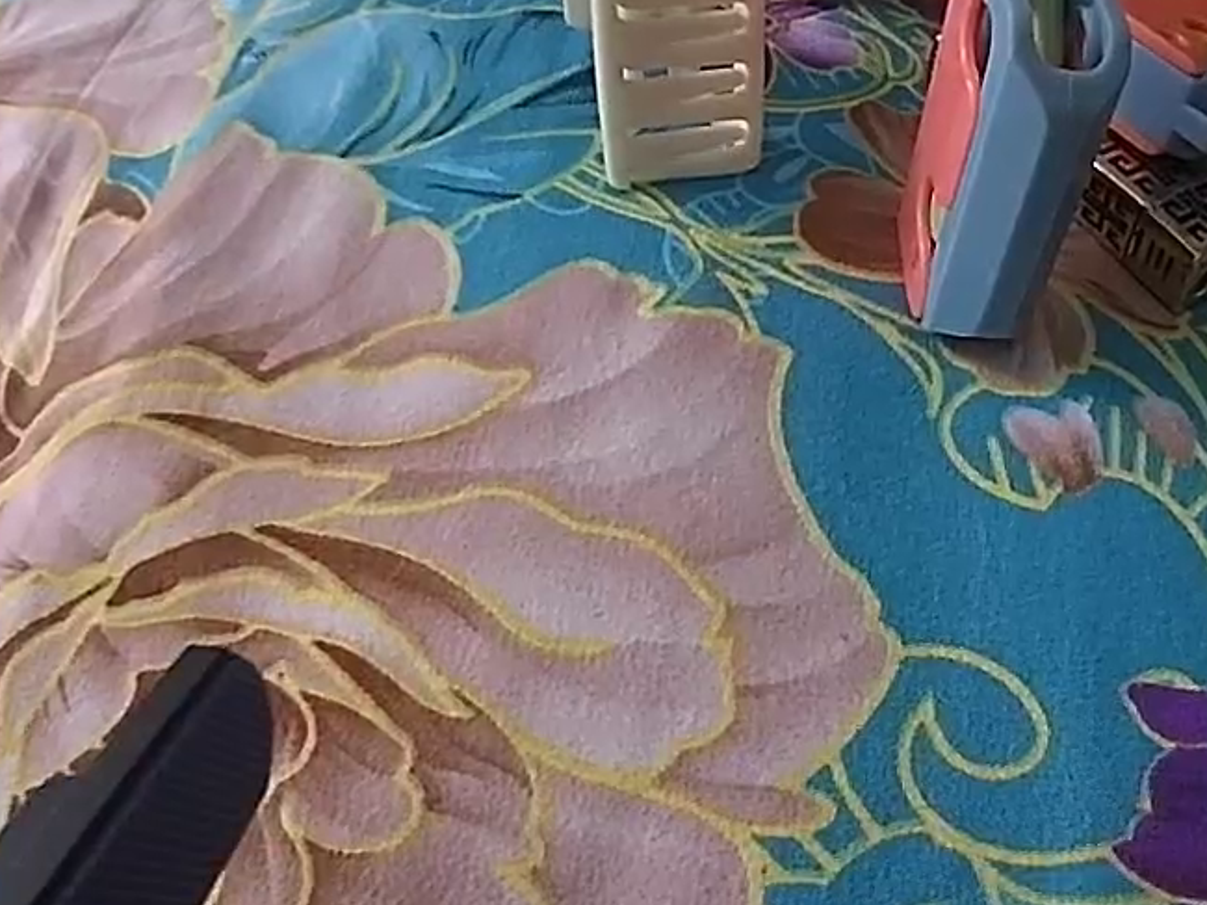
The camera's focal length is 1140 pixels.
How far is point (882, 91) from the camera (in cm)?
24.3
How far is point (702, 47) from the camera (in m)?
0.203
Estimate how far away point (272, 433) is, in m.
0.192
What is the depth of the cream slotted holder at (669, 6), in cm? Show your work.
True size ≈ 3.1 cm
Edge pixels: (593, 41), (763, 27)
Size in the image = √((763 − 593)² + (41 − 27)²) = 171 px
Distance = focal length × true size / size in the image = 1140 × 3.1 / 171 = 20.7 cm
